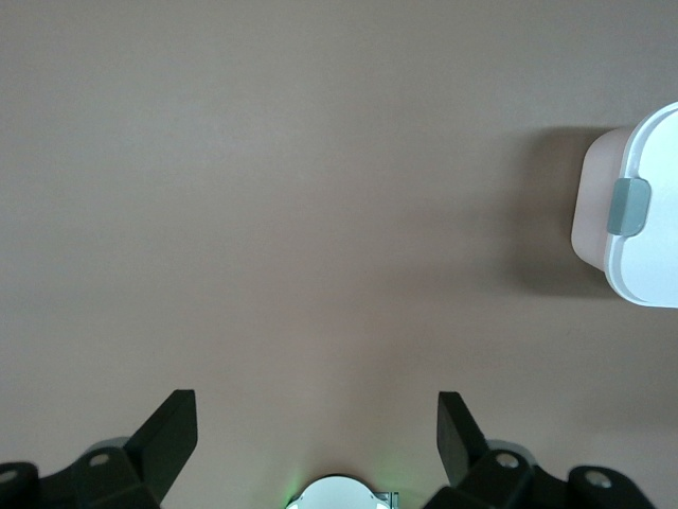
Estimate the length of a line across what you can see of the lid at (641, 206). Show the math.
Physical size ≈ 21.4 cm
Edge pixels: (641, 122), (641, 304)
Apparent size = 304 - 122 = 182 px
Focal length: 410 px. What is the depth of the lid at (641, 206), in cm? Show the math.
Distance = focal length × physical size / apparent size = 410 × 21.4 / 182 = 48.2 cm
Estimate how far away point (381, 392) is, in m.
0.70
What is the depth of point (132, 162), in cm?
61.5
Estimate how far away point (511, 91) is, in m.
0.58
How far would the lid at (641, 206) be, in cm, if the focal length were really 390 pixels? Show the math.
Distance = focal length × physical size / apparent size = 390 × 21.4 / 182 = 45.9 cm
